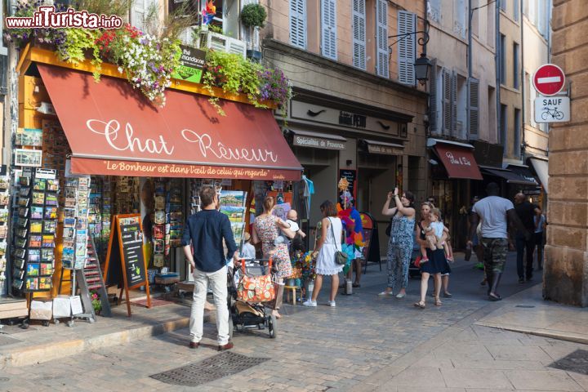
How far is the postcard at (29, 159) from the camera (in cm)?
812.5
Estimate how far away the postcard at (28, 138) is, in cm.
821.9
